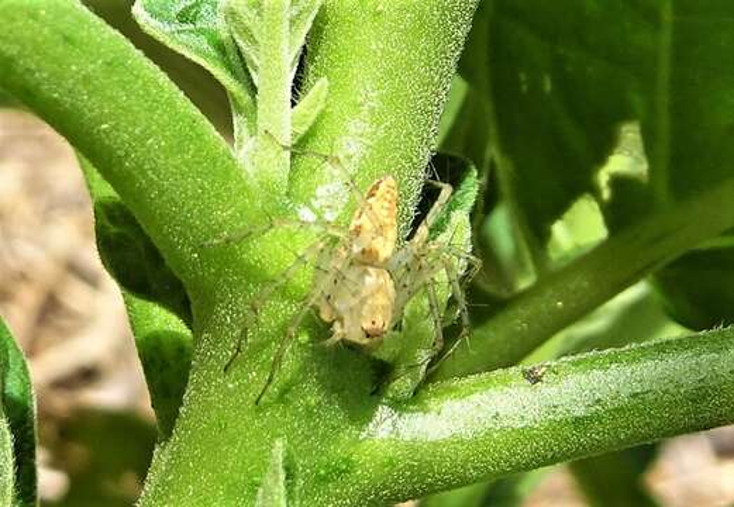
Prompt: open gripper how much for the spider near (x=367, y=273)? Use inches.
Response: 0.5 inches

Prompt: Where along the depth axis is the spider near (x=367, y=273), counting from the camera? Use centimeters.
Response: 10.7 centimeters

